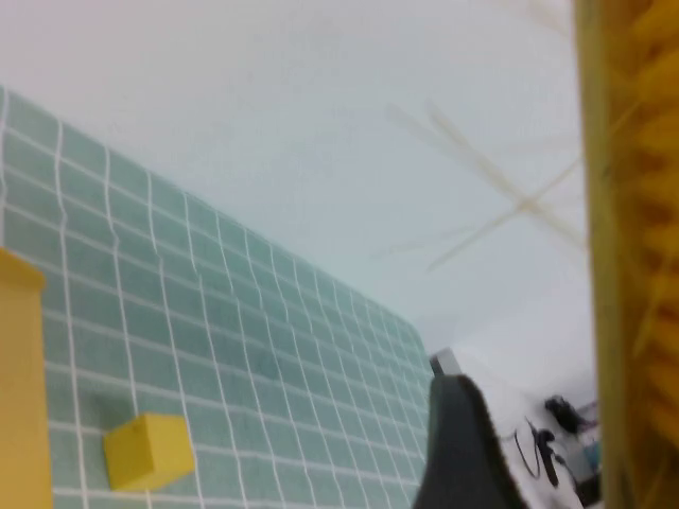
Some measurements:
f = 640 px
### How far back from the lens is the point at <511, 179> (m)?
0.790

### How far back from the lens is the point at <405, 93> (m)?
0.655

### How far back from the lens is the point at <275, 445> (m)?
0.576

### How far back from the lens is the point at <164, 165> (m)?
0.644

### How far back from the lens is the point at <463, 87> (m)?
0.667

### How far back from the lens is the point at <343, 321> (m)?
0.865

